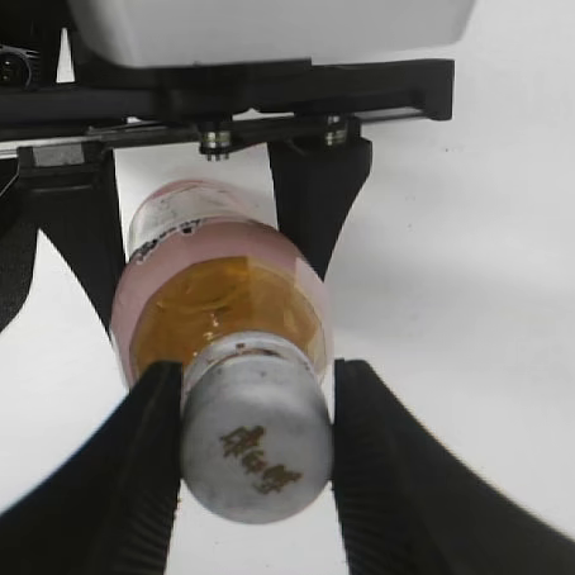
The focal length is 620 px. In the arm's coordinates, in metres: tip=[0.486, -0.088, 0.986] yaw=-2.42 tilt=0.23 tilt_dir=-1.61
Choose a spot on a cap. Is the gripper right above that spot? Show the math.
Cap: at (255, 441)
Where the gripper would land: (260, 410)
Offset right in the image ≈ -0.003 m
Offset up in the image ≈ 0.000 m
Image right, in the arm's axes = (cos(yaw), sin(yaw)) = (cos(-2.42), sin(-2.42)) = (-0.751, -0.661)
Image up, in the arm's axes = (-sin(yaw), cos(yaw)) = (0.661, -0.751)
Move = offset right × image right + offset up × image up = -0.003 × (-0.751, -0.661) + 0.000 × (0.661, -0.751) = (0.002, 0.002) m
Goal = tip + move = (0.486, -0.088) + (0.002, 0.002) = (0.488, -0.086) m
Length of the move = √(0.002² + 0.002²) = 0.003 m
Lined up (within 0.02 m)? 0.003 < 0.02, so yes
